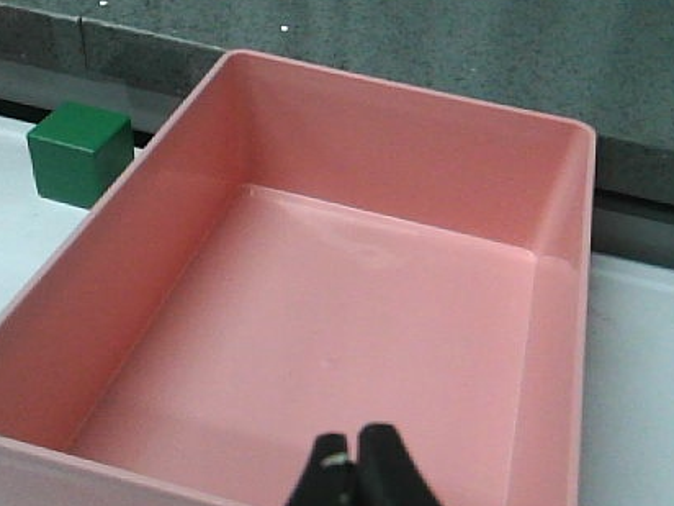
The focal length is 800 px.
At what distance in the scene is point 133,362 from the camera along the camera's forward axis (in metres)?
0.447

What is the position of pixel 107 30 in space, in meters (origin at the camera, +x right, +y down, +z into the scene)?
(-0.155, -0.150, 0.553)

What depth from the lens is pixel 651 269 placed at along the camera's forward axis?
1.840 ft

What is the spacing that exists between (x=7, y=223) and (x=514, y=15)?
407 millimetres

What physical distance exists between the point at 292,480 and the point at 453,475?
8.3cm

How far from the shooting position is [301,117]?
1.779 feet

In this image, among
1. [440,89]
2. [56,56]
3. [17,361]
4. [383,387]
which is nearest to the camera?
[17,361]

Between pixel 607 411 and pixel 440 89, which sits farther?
pixel 440 89

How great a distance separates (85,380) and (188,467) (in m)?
0.068

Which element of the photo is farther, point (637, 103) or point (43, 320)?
point (637, 103)

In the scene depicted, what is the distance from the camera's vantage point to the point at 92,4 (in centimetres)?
57.0

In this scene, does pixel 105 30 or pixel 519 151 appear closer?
pixel 519 151

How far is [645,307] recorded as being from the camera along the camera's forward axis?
530mm

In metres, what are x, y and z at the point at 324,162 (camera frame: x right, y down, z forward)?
(-0.008, -0.062, 0.560)

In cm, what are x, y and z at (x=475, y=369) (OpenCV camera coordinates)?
(8.1, 6.8, 46.9)

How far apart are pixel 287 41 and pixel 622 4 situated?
0.304m

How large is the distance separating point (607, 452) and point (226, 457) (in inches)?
8.12

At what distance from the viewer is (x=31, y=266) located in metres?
0.507

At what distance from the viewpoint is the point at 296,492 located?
0.093m

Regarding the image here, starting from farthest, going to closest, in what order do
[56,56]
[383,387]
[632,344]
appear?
[56,56] → [632,344] → [383,387]

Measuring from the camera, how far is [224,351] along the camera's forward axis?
46.1 centimetres

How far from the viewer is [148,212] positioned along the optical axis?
0.442 meters

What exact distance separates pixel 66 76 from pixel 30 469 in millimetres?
367
